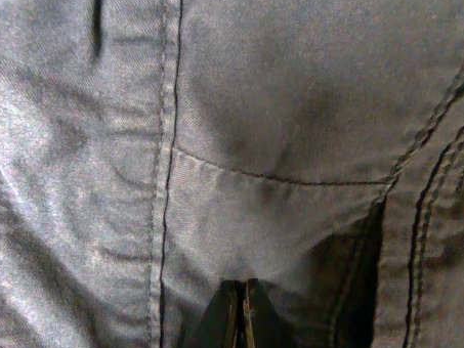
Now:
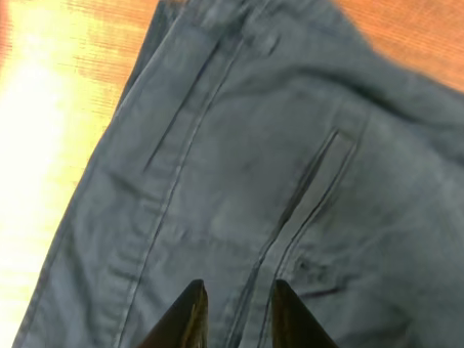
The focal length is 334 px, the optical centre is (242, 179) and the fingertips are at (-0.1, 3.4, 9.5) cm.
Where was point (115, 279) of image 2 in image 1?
[120, 267]
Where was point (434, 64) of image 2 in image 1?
out of view
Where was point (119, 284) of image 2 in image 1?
[129, 270]
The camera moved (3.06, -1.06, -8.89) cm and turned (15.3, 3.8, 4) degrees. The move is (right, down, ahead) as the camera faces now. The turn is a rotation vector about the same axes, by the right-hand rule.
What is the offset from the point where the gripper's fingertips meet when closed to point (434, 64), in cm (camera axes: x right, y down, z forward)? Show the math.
Match in image 1: out of view, so can't triangulate
Depth by eye ≈ 20.5 cm
Right of the camera ≈ 12.0 cm
Down from the camera ≈ -7.1 cm
Offset = (right, down, depth) − fingertips = (12.0, -7.1, 20.5) − (-0.1, 3.4, 9.5) = (12.1, -10.5, 11.0) cm
Would closing now pinch that exact spot? no
